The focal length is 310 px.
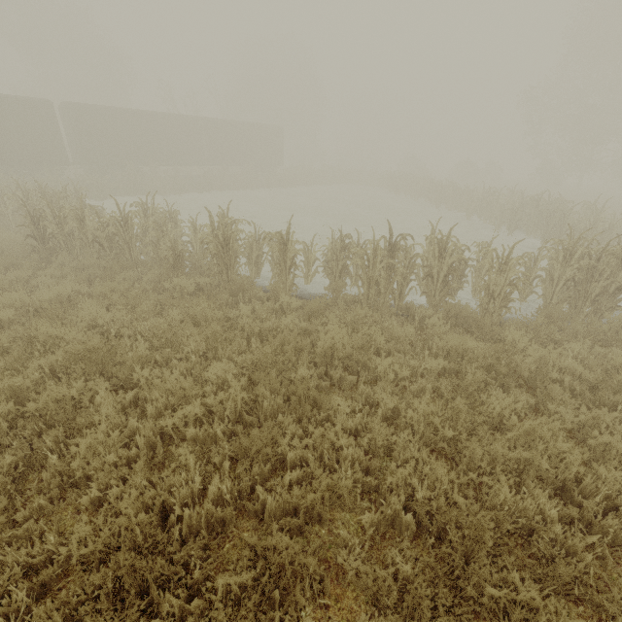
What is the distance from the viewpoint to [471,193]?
18797 mm

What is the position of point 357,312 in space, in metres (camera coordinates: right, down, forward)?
(0.86, 0.03, 5.77)

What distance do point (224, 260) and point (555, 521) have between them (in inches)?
267

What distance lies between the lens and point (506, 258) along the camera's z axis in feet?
20.1

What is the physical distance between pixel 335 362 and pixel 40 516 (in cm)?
371

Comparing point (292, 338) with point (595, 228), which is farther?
point (595, 228)

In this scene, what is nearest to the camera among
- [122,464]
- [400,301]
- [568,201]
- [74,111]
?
[122,464]

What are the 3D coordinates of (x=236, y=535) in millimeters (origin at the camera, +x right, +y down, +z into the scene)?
(-705, 2132, 2947)

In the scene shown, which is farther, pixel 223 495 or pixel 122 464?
pixel 122 464

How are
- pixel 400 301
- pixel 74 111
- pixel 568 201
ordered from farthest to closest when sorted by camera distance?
pixel 74 111 > pixel 568 201 > pixel 400 301

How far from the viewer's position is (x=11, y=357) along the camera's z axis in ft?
13.8

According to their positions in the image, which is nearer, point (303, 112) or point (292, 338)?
point (292, 338)

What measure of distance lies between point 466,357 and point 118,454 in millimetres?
4893

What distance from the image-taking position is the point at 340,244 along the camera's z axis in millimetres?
7625

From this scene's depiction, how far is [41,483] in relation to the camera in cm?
333

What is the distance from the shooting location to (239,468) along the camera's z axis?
9.80ft

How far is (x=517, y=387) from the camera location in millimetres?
4859

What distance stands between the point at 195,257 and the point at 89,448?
22.3 feet

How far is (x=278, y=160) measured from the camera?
33312 millimetres
